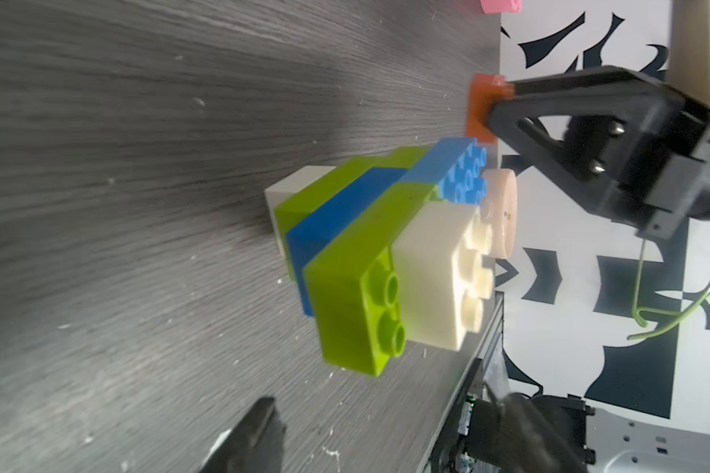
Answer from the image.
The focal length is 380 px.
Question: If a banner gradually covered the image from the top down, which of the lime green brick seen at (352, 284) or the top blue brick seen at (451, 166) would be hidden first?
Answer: The top blue brick

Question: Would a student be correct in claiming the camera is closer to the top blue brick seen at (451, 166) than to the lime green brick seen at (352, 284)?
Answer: No

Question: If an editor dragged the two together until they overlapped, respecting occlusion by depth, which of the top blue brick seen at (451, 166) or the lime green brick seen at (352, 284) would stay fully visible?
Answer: The lime green brick

